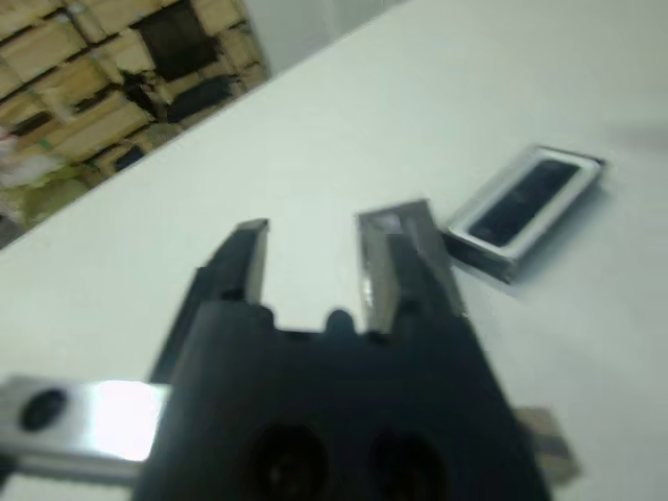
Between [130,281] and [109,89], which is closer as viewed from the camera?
[130,281]

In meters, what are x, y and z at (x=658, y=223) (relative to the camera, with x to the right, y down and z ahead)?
(0.221, -0.019, 0.192)

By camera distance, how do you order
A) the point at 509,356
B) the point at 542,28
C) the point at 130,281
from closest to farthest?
the point at 509,356
the point at 130,281
the point at 542,28

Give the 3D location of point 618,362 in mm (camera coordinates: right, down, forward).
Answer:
(153, 56, 153)

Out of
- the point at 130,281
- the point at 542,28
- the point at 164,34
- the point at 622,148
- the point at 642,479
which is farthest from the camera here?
the point at 164,34

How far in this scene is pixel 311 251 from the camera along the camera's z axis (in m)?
0.28

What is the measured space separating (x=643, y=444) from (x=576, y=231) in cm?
13.2

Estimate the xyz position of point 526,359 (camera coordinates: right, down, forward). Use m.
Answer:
(0.114, 0.059, 0.168)

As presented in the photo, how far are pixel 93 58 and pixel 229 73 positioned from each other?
0.85 metres

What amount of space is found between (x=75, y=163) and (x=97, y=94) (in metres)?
0.48

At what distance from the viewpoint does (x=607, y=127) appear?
26.3 cm

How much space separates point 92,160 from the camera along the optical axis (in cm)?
218.4

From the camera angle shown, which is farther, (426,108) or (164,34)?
(164,34)

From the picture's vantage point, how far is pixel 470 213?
220 mm

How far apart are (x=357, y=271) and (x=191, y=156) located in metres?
0.43

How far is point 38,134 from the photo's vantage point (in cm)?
198.1

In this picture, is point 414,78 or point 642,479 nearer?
point 642,479

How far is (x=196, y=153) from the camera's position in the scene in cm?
53.7

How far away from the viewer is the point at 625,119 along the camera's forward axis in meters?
0.26

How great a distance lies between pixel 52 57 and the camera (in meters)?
1.84

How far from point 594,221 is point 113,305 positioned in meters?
0.43

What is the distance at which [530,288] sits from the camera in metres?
0.19

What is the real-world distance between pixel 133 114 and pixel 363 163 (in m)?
2.44
